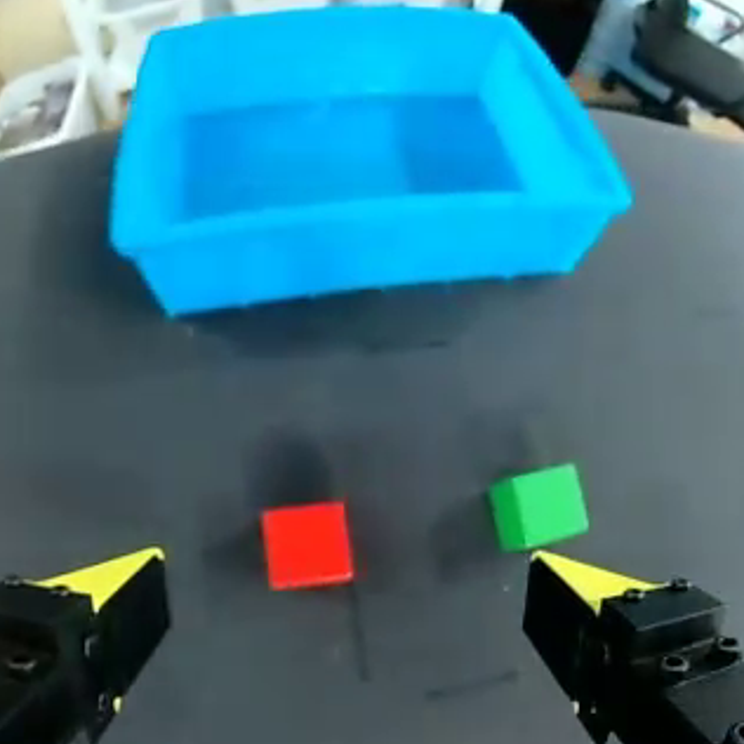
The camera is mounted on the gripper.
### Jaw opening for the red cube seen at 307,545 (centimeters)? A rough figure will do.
3 cm.

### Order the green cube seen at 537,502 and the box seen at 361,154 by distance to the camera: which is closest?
The green cube.

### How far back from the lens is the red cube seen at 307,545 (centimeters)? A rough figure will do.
18 cm.

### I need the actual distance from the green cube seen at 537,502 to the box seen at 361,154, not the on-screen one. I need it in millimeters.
219 mm.

